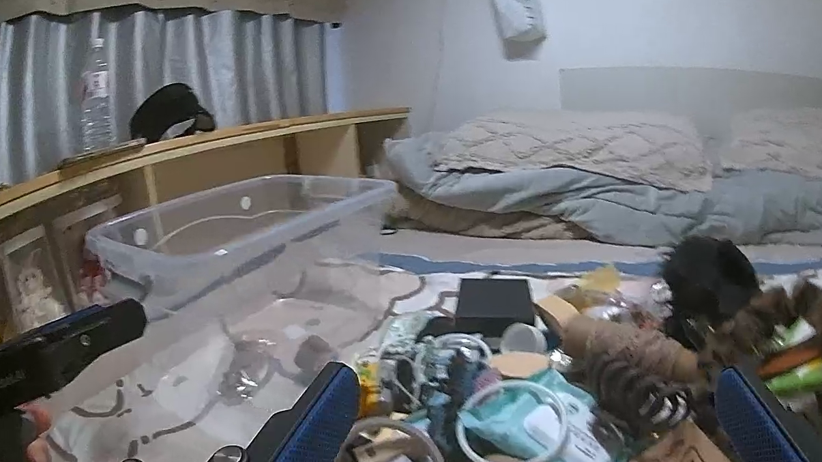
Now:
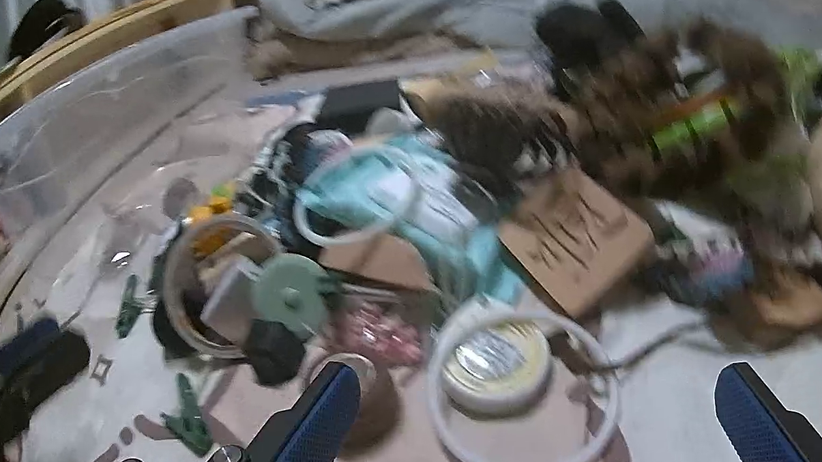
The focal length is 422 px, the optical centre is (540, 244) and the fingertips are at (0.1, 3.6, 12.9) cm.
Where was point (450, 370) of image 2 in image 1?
out of view
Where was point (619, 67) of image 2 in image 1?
[734, 326]
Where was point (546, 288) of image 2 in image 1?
out of view
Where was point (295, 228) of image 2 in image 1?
[456, 443]
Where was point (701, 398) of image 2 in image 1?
out of view
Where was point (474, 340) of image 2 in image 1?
out of view
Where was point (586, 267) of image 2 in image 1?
out of view
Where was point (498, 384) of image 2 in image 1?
out of view
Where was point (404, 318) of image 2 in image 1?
out of view
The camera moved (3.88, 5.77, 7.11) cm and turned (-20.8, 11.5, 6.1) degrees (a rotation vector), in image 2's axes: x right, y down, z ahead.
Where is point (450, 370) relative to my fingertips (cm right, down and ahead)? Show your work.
Same point in image 1: out of view, so can't triangulate
Estimated depth ≈ 17.3 cm
Right of the camera ≈ -3.9 cm
Down from the camera ≈ 5.4 cm
From the fingertips = (right, down, depth) - fingertips = (-3.9, 5.4, 17.3) - (0.1, 3.6, 12.9) = (-4.0, 1.8, 4.4) cm
Between the fingers? no
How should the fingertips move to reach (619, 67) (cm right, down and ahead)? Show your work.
Same point in image 1: (734, 326)
Lens distortion: too large to triangulate
Estimated depth ≈ 27.5 cm
Right of the camera ≈ 5.5 cm
Down from the camera ≈ -12.4 cm
From the fingertips = (right, down, depth) - fingertips = (5.5, -12.4, 27.5) - (0.1, 3.6, 12.9) = (5.4, -16.0, 14.6) cm
Between the fingers? no
